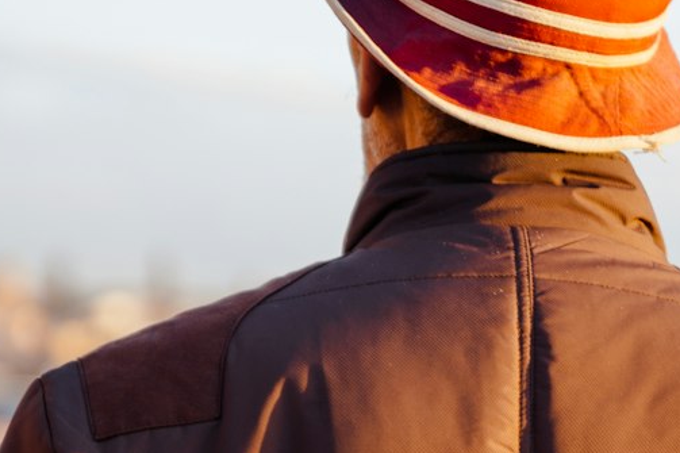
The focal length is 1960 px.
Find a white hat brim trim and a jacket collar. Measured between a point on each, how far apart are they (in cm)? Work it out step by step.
White hat brim trim: at (465, 111), depth: about 103.0 cm
Jacket collar: at (504, 192), depth: about 104.7 cm
Offset in the image plane: about 4.6 cm
Depth offset = 104.7 - 103.0 = 1.7 cm
Total distance = sqrt(offset in the image plane^2 + depth offset^2) = sqrt(4.6^2 + 1.7^2) = 4.9 cm
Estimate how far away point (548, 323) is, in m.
1.011
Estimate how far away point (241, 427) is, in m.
1.001
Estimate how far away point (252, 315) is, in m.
1.024
